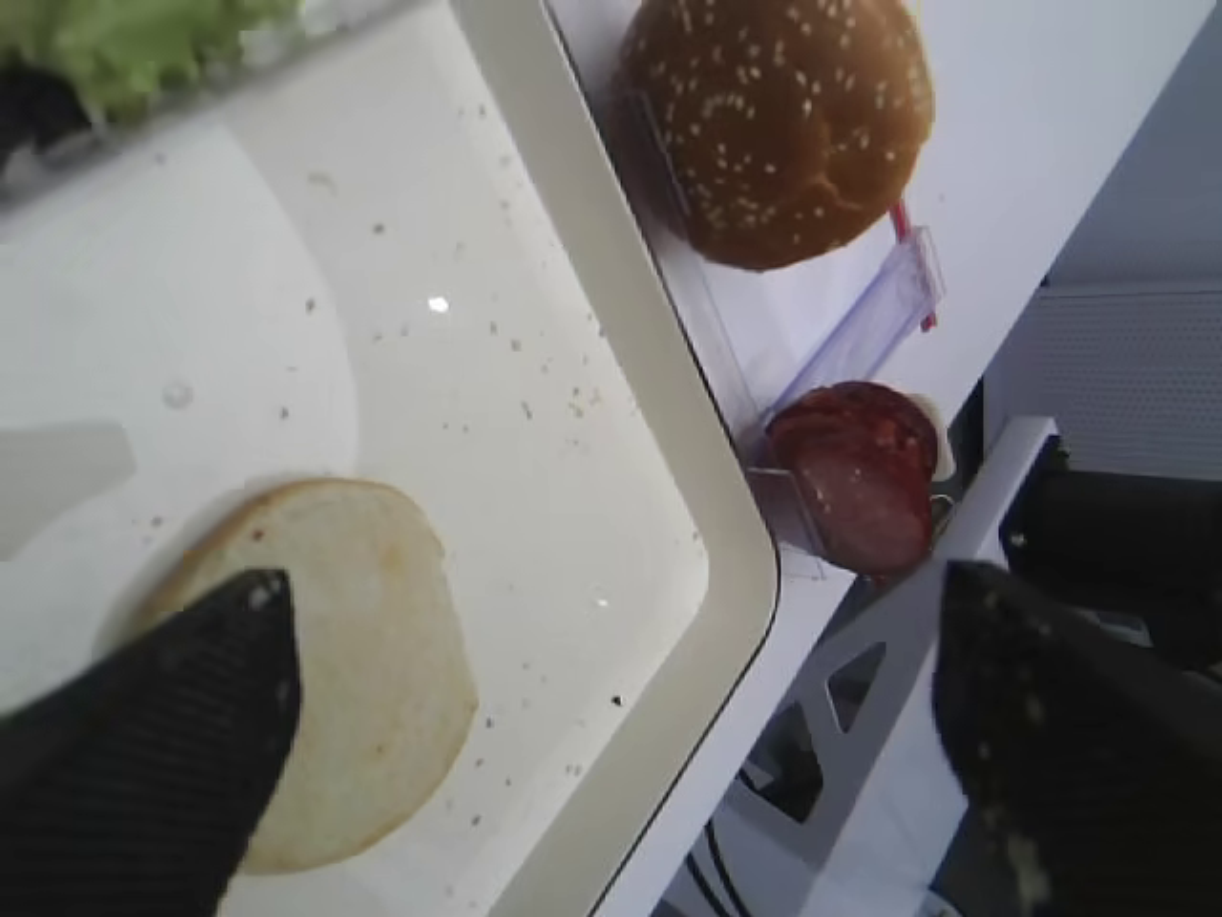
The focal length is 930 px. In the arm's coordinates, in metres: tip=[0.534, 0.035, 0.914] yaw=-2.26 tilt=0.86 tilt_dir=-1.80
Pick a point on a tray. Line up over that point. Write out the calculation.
Tray: pixel (631, 480)
Spot straight below the gripper: (226, 535)
Gap right in the picture: about 0.136 m
Gap up in the picture: about 0.000 m
Picture right, in the arm's axes = (cos(yaw), sin(yaw)) = (cos(-2.26), sin(-2.26)) = (-0.636, -0.772)
Picture up, in the arm's axes = (-sin(yaw), cos(yaw)) = (0.772, -0.636)
Move = gap right * picture right + gap up * picture up = 0.136 * (-0.636, -0.772) + 0.000 * (0.772, -0.636) = (-0.086, -0.105) m
New position = tip + move = (0.534, 0.035) + (-0.086, -0.105) = (0.448, -0.070) m
Length of the move = sqrt((-0.086)^2 + (-0.105)^2) = 0.136 m
Lined up before the move (within 0.02 m)? 0.136 >= 0.02, so no
